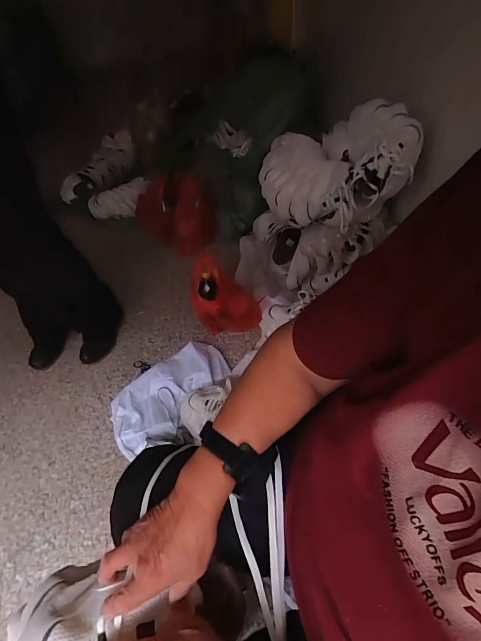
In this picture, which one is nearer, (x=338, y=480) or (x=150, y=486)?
(x=338, y=480)

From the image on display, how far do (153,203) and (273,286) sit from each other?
1.992 feet

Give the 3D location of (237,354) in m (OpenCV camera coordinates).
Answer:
(-0.009, 0.110, 1.050)

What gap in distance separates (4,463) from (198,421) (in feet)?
1.839

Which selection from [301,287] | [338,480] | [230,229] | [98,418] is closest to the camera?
[338,480]

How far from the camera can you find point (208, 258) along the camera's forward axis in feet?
4.451

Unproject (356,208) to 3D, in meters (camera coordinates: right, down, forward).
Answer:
(0.322, -0.311, 0.909)

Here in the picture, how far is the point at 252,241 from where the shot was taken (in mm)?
1251

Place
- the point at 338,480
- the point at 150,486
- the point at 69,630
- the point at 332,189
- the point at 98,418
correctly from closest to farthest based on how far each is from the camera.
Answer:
the point at 338,480 → the point at 69,630 → the point at 150,486 → the point at 332,189 → the point at 98,418

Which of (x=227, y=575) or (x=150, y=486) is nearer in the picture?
(x=227, y=575)

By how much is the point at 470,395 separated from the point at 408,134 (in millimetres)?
834

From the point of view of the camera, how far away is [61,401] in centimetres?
101.3

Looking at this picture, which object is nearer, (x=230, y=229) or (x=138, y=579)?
(x=138, y=579)

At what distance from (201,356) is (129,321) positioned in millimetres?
352

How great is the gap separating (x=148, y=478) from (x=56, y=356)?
2.801 feet

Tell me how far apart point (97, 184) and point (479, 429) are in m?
2.006

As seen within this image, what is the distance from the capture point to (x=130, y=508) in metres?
0.419

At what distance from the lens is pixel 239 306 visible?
102.2cm

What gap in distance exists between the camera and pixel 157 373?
0.997 metres

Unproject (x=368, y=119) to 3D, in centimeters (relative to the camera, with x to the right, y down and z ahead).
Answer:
(34.2, -53.7, 87.7)

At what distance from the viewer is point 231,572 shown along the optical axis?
36.6 cm

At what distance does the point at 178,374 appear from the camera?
99.8 centimetres

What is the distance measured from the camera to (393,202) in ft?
3.299
